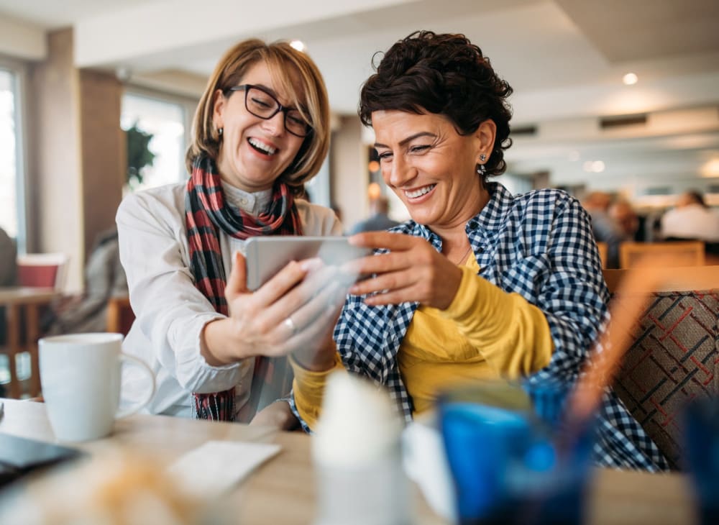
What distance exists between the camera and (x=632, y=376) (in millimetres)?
1220

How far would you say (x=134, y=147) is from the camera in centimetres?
626

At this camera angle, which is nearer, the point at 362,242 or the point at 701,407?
the point at 701,407

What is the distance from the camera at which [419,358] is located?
1.27 m

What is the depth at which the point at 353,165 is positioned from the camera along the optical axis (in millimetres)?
9656

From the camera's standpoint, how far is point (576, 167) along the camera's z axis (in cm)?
1534

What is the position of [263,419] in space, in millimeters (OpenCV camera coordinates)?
(-190, 311, 1169)

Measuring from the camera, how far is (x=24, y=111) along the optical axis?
18.9 ft

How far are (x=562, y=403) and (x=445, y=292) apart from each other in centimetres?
39

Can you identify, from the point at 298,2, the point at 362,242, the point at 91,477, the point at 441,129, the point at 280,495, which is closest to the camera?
the point at 91,477

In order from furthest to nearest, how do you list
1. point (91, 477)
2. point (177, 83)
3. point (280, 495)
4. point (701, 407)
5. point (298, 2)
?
point (177, 83) > point (298, 2) > point (280, 495) > point (91, 477) > point (701, 407)

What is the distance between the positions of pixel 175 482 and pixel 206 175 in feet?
3.85

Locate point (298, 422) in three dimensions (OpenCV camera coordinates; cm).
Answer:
(-13, 33, 120)

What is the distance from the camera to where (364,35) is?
5.72m

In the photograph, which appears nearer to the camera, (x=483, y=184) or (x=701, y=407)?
(x=701, y=407)

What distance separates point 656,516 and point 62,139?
6.18m

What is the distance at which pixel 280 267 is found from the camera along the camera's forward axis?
0.86 m

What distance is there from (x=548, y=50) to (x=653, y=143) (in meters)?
5.87

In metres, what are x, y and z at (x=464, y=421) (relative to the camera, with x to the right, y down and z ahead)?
(0.06, 0.10, 0.36)

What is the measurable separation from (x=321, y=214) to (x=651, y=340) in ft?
3.16

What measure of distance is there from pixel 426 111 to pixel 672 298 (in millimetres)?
641

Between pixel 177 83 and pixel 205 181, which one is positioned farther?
pixel 177 83

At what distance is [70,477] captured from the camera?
0.49m
